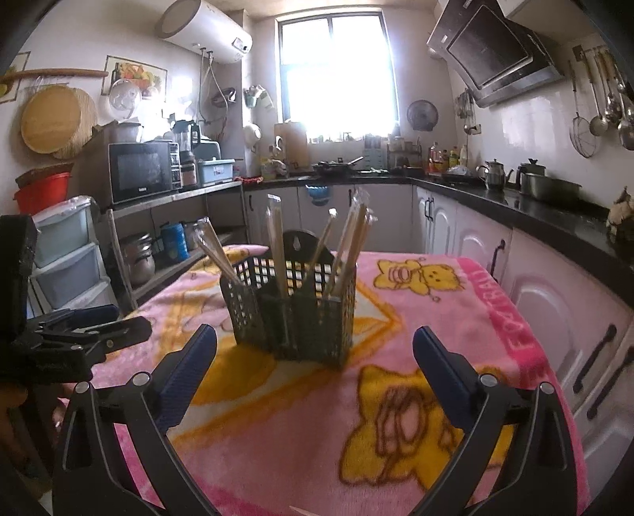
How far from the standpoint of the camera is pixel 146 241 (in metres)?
0.891

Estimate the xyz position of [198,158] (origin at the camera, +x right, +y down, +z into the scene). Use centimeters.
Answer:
(-83.1, -73.4, 148.1)

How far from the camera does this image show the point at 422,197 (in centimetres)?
133.2

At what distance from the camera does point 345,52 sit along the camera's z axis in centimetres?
175.1

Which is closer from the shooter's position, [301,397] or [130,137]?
[301,397]

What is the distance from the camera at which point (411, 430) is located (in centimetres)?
19.4

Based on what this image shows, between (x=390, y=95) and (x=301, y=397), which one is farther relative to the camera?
(x=390, y=95)

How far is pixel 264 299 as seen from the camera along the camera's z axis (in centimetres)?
30.1

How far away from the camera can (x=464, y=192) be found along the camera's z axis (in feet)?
2.197

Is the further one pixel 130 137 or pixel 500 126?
pixel 500 126

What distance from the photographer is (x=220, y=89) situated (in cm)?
155.0

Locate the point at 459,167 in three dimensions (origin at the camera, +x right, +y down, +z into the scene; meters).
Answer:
(1.071, -0.693, 1.469)

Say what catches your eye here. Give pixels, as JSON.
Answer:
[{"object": "black counter", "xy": [547, 210]}]

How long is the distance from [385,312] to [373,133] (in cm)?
205.1

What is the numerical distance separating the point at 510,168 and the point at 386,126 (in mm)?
1269

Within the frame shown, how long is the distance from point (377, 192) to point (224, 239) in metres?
1.088

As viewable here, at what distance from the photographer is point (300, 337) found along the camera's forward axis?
0.303 m

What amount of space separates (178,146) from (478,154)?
2016mm
